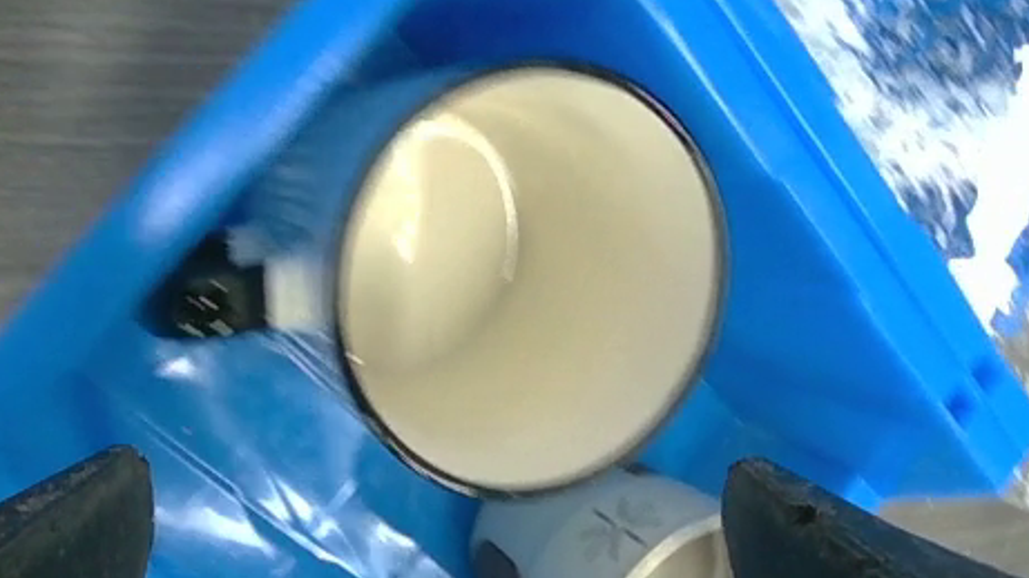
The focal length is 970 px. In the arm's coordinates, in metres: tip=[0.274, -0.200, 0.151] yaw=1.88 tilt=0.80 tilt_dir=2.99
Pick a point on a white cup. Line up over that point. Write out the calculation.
White cup: pixel (599, 556)
Spot straight below the gripper: (242, 350)
Error right in the picture ≈ 0.073 m
Error up in the picture ≈ -0.047 m
Picture right, in the arm's axes = (cos(yaw), sin(yaw)) = (cos(1.88), sin(1.88)) = (-0.304, 0.953)
Picture up, in the arm's axes = (-sin(yaw), cos(yaw)) = (-0.953, -0.304)
Move = error right × picture right + error up × picture up = 0.073 × (-0.304, 0.953) + (-0.047) × (-0.953, -0.304) = (0.023, 0.084) m
New position = tip + move = (0.274, -0.200) + (0.023, 0.084) = (0.297, -0.116) m
Distance to move = √(0.023² + 0.084²) = 0.087 m
Already lined up (within 0.02 m)? 0.087 ≥ 0.02, so no
